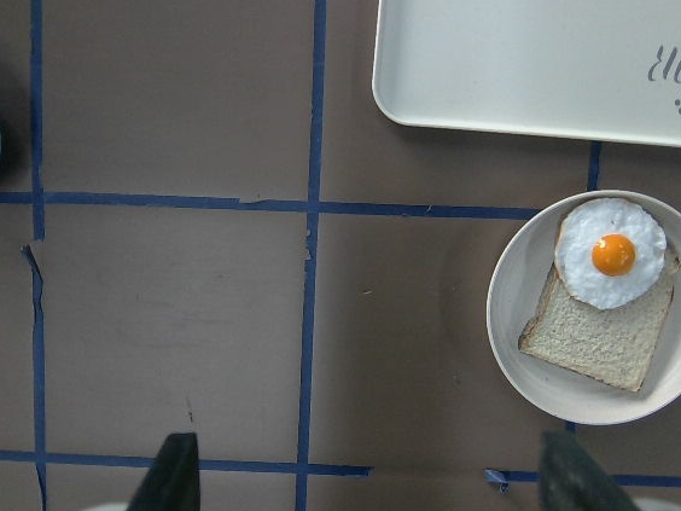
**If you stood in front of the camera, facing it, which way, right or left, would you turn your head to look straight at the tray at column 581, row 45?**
left

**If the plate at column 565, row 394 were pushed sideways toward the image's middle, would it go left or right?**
left

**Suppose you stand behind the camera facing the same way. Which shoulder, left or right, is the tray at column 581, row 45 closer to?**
right

